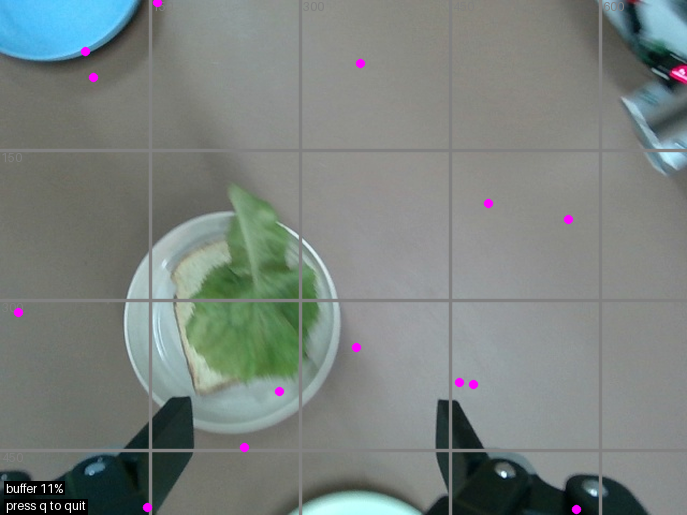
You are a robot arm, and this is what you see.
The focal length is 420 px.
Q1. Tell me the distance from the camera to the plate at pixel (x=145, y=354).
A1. 384 mm.

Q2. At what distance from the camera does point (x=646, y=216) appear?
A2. 407 mm.

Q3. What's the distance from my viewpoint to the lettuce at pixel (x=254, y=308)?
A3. 381 mm.

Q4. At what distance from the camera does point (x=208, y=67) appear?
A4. 429 mm.

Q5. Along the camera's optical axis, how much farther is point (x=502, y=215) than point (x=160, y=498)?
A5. 286 mm.

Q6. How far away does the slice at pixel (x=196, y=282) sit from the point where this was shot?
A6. 390 mm.

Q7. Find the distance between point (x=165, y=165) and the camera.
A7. 420 mm.

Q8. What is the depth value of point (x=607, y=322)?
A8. 399 mm.

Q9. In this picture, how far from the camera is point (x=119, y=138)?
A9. 423 mm.

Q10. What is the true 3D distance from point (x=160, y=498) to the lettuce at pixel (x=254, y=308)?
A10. 259 mm.

